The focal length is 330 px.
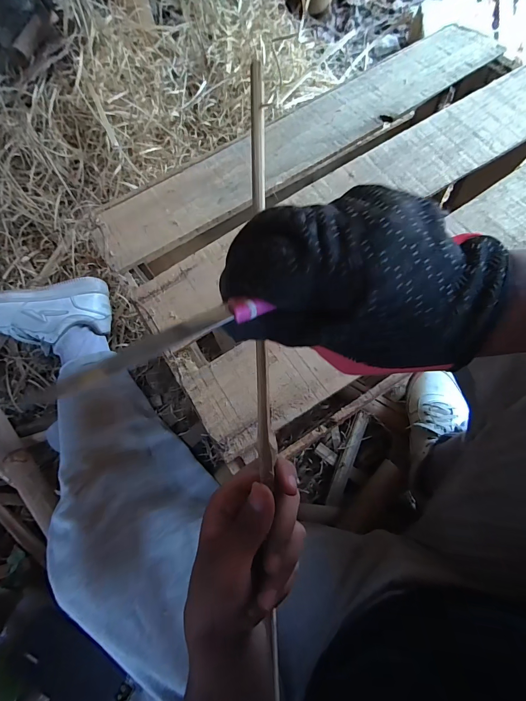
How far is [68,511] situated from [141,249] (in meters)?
0.39

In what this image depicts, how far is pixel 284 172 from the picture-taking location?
401 millimetres

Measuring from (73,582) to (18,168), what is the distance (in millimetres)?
792

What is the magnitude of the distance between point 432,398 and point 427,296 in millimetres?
500

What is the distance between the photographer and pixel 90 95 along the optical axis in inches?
26.71

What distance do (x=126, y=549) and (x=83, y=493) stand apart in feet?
0.37

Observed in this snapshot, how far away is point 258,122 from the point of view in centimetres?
19.4

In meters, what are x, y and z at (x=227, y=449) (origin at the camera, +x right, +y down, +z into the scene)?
(-0.033, 0.090, 0.299)

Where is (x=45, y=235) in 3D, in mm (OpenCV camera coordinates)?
(-491, -259, 747)

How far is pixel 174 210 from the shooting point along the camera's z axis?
15.53 inches

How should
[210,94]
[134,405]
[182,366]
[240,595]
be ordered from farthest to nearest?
[210,94]
[134,405]
[182,366]
[240,595]

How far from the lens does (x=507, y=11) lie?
983mm

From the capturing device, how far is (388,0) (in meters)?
1.00

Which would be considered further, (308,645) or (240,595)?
(308,645)

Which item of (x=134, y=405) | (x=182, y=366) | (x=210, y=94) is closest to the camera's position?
(x=182, y=366)

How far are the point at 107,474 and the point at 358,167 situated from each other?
21.50 inches

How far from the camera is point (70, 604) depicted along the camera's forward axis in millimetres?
423

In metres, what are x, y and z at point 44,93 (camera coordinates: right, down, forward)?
(-0.453, -0.534, 0.686)

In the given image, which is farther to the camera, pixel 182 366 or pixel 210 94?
pixel 210 94

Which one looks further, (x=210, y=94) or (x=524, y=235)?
(x=210, y=94)

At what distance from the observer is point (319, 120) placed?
1.401 feet

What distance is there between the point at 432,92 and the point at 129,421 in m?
0.66

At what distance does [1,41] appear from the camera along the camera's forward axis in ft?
3.17
